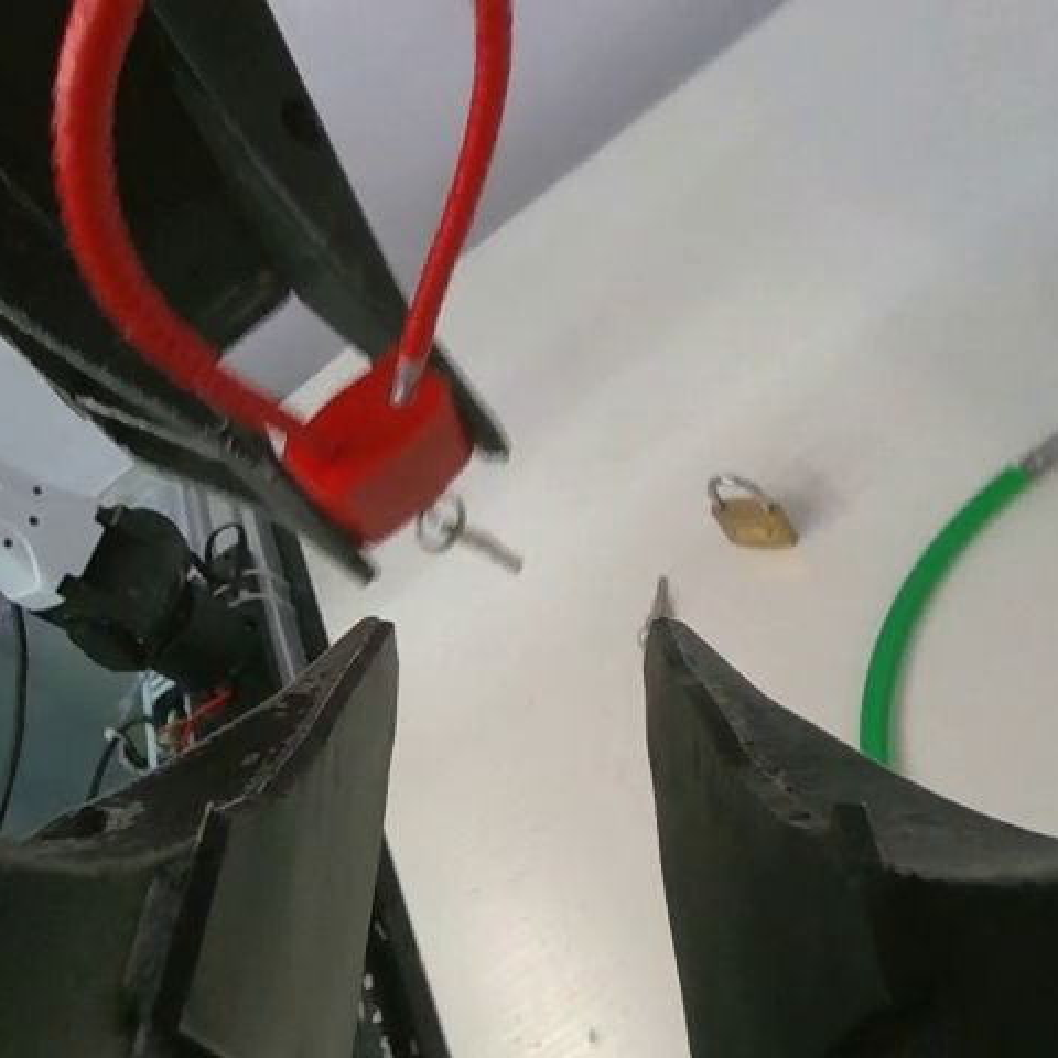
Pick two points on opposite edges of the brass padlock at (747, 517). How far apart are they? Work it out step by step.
Physical size ≈ 5.3 cm
Edge pixels: (708, 484), (784, 547)
Apparent size = √((784 - 708)² + (547 - 484)²) = 99 px
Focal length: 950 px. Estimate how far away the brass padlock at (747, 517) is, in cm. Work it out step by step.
Depth = focal length × physical size / apparent size = 950 × 5.3 / 99 = 50.9 cm
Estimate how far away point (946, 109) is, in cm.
60.7
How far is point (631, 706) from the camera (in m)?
0.492
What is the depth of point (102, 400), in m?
0.195
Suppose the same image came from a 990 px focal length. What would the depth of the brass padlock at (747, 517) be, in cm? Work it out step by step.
Depth = focal length × physical size / apparent size = 990 × 5.3 / 99 = 53.0 cm
